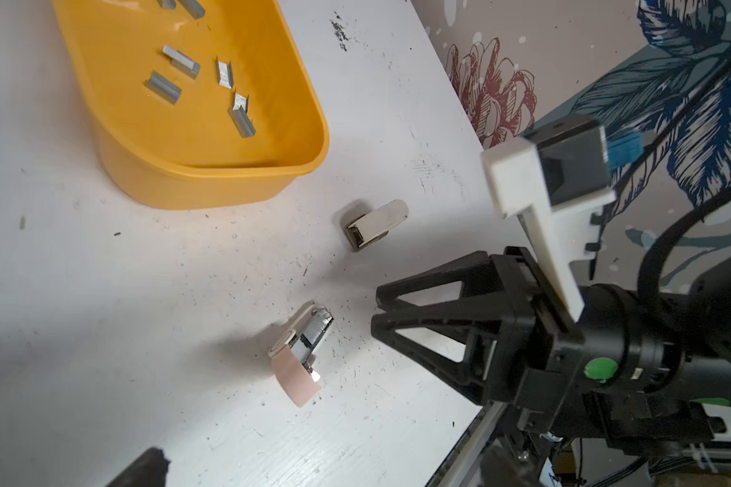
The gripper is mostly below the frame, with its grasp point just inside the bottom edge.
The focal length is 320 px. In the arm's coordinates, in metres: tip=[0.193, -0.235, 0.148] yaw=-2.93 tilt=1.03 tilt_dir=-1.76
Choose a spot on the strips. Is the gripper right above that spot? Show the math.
Strips: at (181, 63)
Spot straight below the gripper: (197, 453)
Gap right in the image ≈ -0.061 m
Gap up in the image ≈ 0.274 m
Image right, in the arm's axes = (cos(yaw), sin(yaw)) = (cos(-2.93), sin(-2.93)) = (-0.978, -0.210)
Image up, in the arm's axes = (-sin(yaw), cos(yaw)) = (0.210, -0.978)
Move = gap right × image right + gap up × image up = -0.061 × (-0.978, -0.210) + 0.274 × (0.210, -0.978) = (0.117, -0.255) m
Goal = tip + move = (0.193, -0.235) + (0.117, -0.255) = (0.310, -0.490) m
Length of the move = √(0.117² + (-0.255)²) = 0.281 m
Lined up (within 0.02 m)? 0.281 ≥ 0.02, so no
